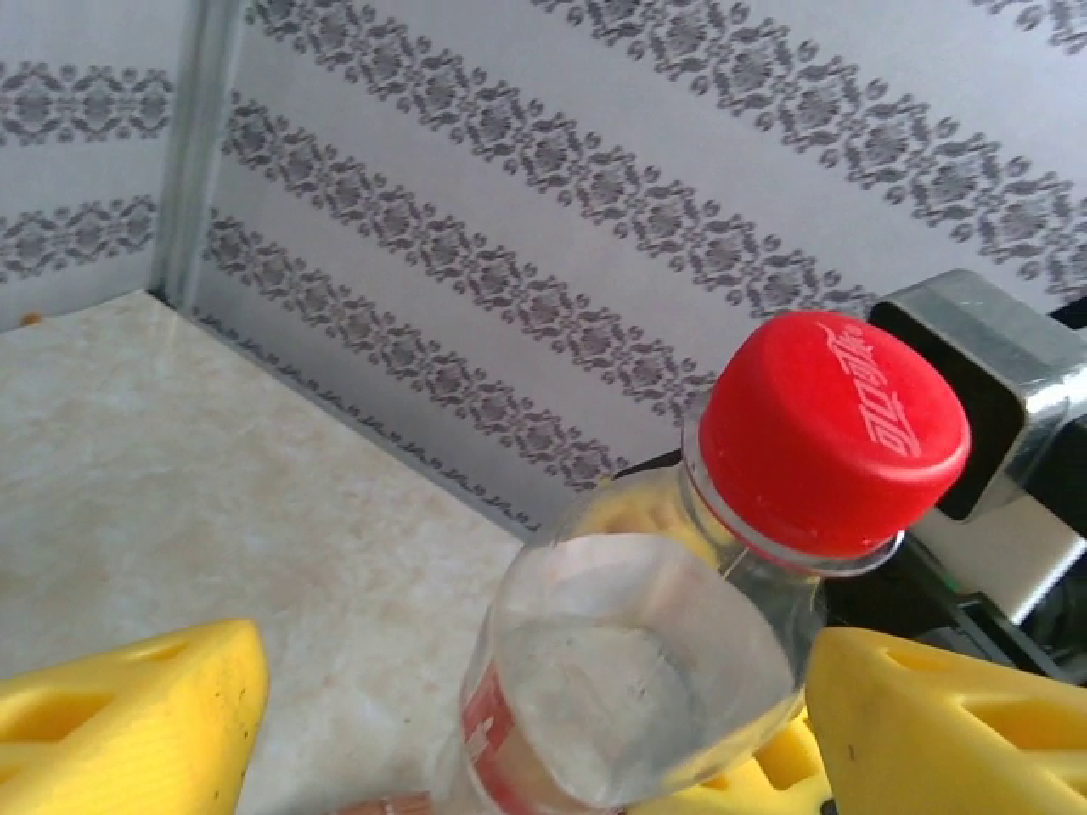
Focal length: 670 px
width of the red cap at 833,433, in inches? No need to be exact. About 1 in
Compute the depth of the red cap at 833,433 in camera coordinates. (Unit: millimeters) About 76 mm
